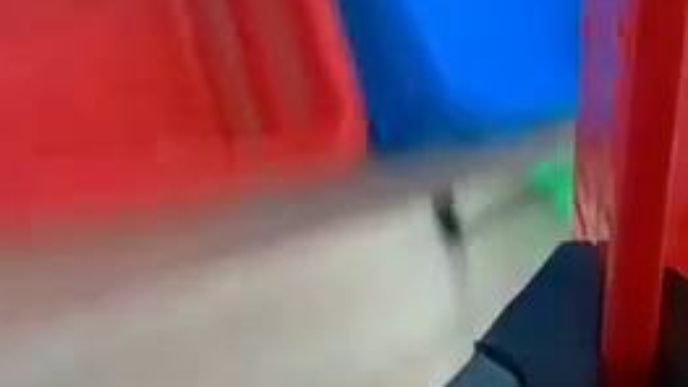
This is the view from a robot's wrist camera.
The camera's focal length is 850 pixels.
Q: I need to know if the spot at pixel (676,356) is closer than 6 in to the camera.
A: yes
Q: How far back from the lens is the spot at pixel (553,294), in inches? Leave out the unit.
A: 3.4
Q: Quick one: how much further out is the spot at pixel (464,278) than the spot at pixel (56,270), in inches? Leave out the unit.
A: 2.3
Q: How far are the spot at pixel (676,356) and the spot at pixel (464,278) from each other, in inches? Leave out the unit.
A: 13.4
Q: Looking at this photo, what's the depth of the spot at pixel (134,328), in inches? Leave out the unit.
A: 13.9
